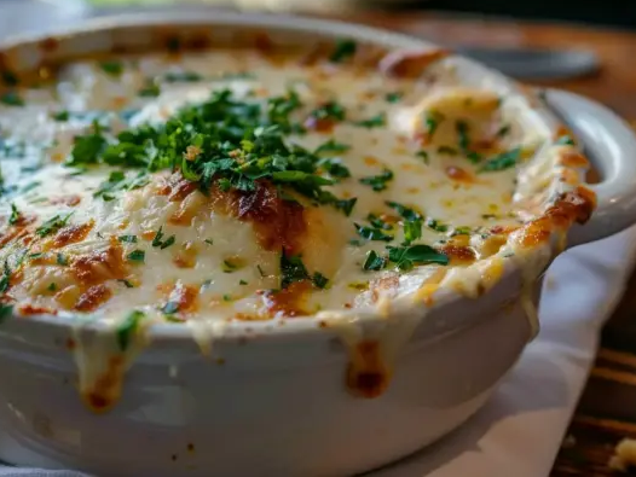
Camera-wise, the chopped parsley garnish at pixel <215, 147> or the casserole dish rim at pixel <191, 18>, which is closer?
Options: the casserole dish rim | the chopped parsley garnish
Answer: the chopped parsley garnish
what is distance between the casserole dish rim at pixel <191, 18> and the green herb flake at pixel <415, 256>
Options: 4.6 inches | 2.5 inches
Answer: 4.6 inches
